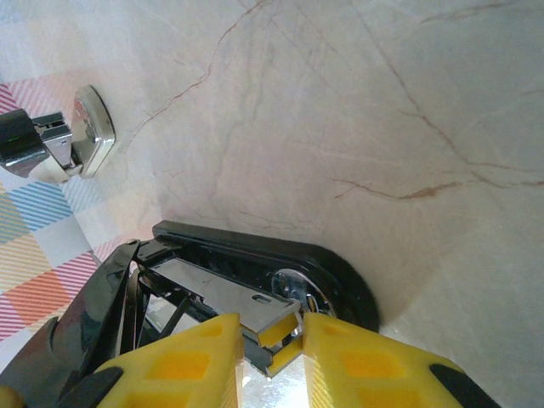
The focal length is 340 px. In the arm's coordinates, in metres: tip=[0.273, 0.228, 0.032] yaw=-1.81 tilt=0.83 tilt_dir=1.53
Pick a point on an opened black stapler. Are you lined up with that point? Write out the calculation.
Opened black stapler: at (340, 275)
Spot straight below the gripper: (273, 331)
Offset right in the picture ≈ 0.007 m
Offset up in the picture ≈ 0.014 m
Picture right, in the arm's axes = (cos(yaw), sin(yaw)) = (cos(-1.81), sin(-1.81)) = (-0.237, -0.972)
Picture up, in the arm's axes = (-sin(yaw), cos(yaw)) = (0.972, -0.237)
Move = offset right × picture right + offset up × picture up = 0.007 × (-0.237, -0.972) + 0.014 × (0.972, -0.237) = (0.012, -0.010) m
Target = tip + move = (0.273, 0.228) + (0.012, -0.010) = (0.285, 0.218) m
Distance to move = √(0.012² + (-0.010)²) = 0.016 m
Lined up (within 0.02 m)? 0.016 < 0.02, so yes
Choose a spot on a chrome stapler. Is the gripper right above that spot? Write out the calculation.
Chrome stapler: at (81, 137)
Spot straight below the gripper: (273, 331)
Offset right in the picture ≈ -0.213 m
Offset up in the picture ≈ -0.010 m, ignoring height (the point only appears above the landing spot because of the viewpoint)
Picture right, in the arm's axes = (cos(yaw), sin(yaw)) = (cos(-1.81), sin(-1.81)) = (-0.237, -0.972)
Picture up, in the arm's axes = (-sin(yaw), cos(yaw)) = (0.972, -0.237)
Move = offset right × picture right + offset up × picture up = -0.213 × (-0.237, -0.972) + (-0.010) × (0.972, -0.237) = (0.041, 0.209) m
Target = tip + move = (0.273, 0.228) + (0.041, 0.209) = (0.314, 0.437) m
Distance to move = √(0.041² + 0.209²) = 0.213 m
Lined up (within 0.02 m)? 0.213 ≥ 0.02, so no
